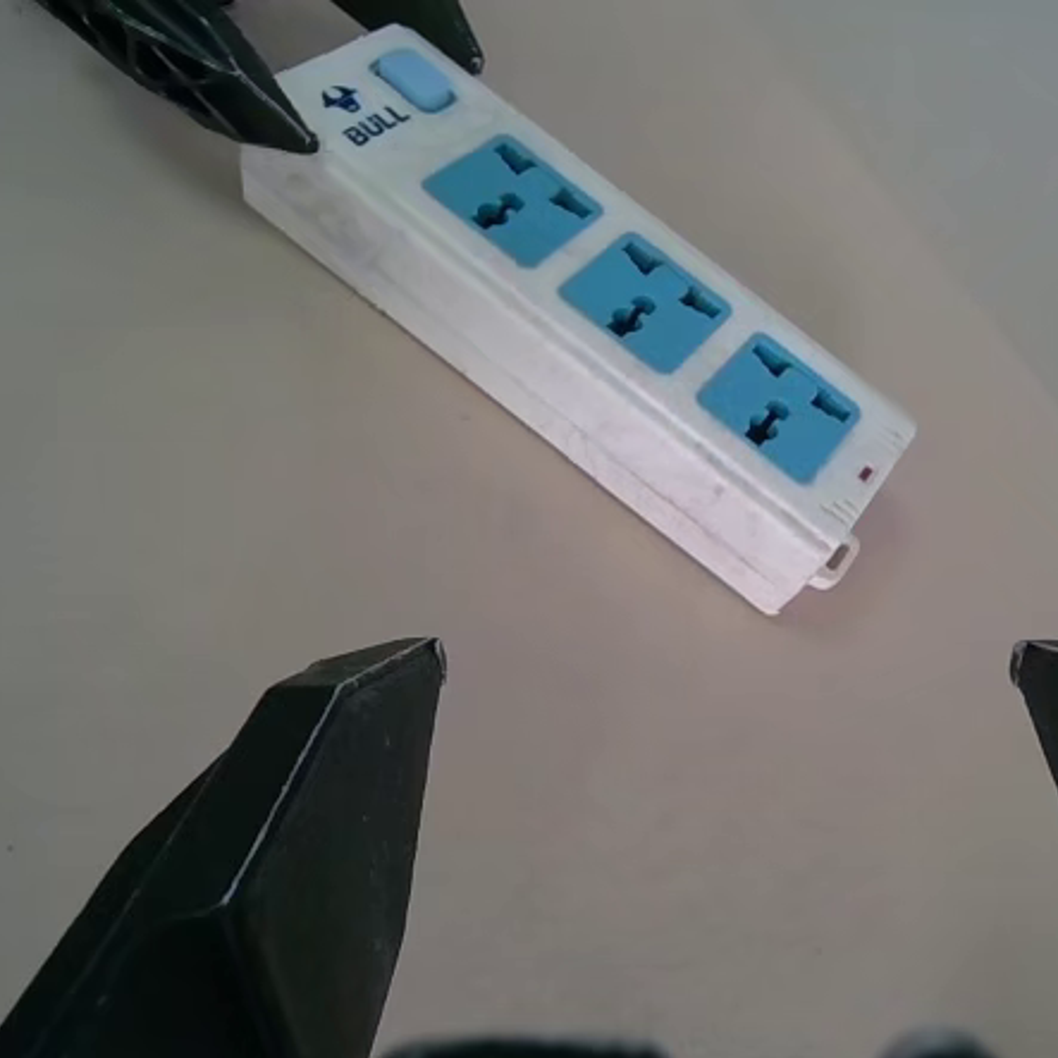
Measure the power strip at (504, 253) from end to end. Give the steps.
Actual size ≈ 17.4 cm
Edge pixels: (280, 77), (851, 526)
Size in pixels = sqrt((851 - 280)^2 + (526 - 77)^2) = 726 px
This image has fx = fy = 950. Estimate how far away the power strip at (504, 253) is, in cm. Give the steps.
Depth = focal length * actual size / size in pixels = 950 * 17.4 / 726 = 22.8 cm
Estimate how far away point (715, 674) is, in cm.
23.2
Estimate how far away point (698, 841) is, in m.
0.21
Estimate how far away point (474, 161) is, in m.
0.24
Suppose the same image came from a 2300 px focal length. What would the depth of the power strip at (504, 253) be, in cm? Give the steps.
Depth = focal length * actual size / size in pixels = 2300 * 17.4 / 726 = 55.1 cm
